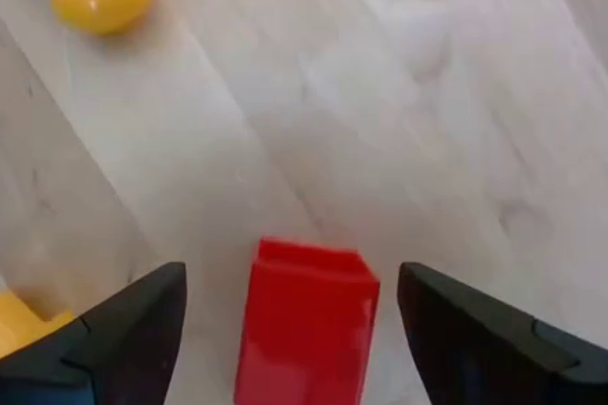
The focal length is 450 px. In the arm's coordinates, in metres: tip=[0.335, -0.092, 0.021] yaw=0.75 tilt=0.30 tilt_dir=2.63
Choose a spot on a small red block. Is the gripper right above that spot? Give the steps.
Small red block: at (313, 287)
Spot straight below the gripper: (293, 277)
Gap right in the picture ~ 0.004 m
Gap up in the picture ~ 0.000 m
Picture right, in the arm's axes = (cos(yaw), sin(yaw)) = (cos(0.75), sin(0.75)) = (0.732, 0.682)
Picture up, in the arm's axes = (-sin(yaw), cos(yaw)) = (-0.682, 0.732)
Move = gap right * picture right + gap up * picture up = 0.004 * (0.732, 0.682) + 0.000 * (-0.682, 0.732) = (0.003, 0.003) m
Goal = tip + move = (0.335, -0.092) + (0.003, 0.003) = (0.338, -0.089) m
Length of the move = sqrt(0.003**2 + 0.003**2) = 0.004 m
Lined up (within 0.02 m)? 0.004 < 0.02, so yes
